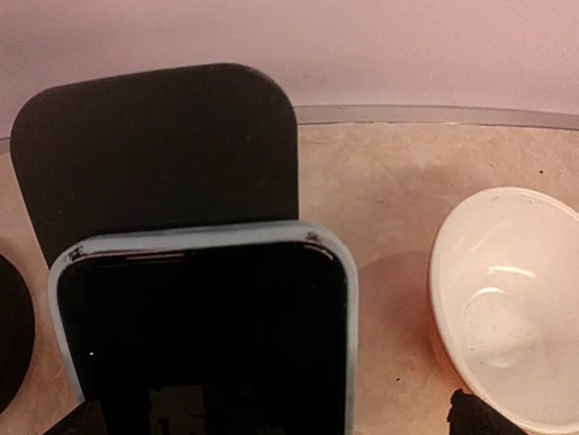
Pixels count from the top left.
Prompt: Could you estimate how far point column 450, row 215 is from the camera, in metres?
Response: 0.17

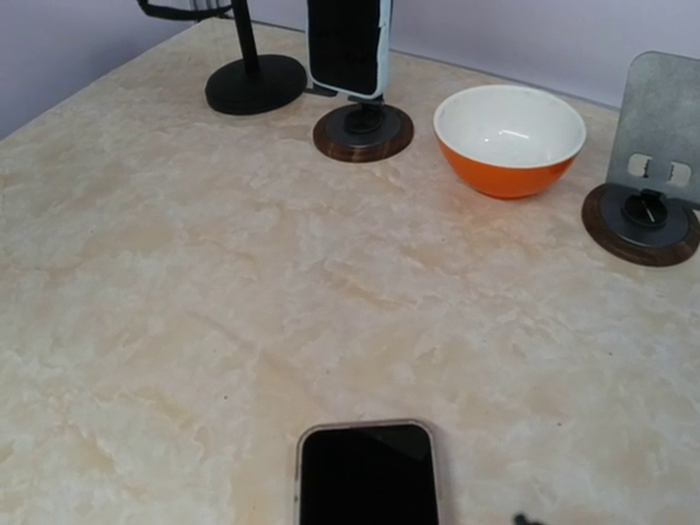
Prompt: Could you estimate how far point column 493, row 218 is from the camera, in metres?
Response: 0.42

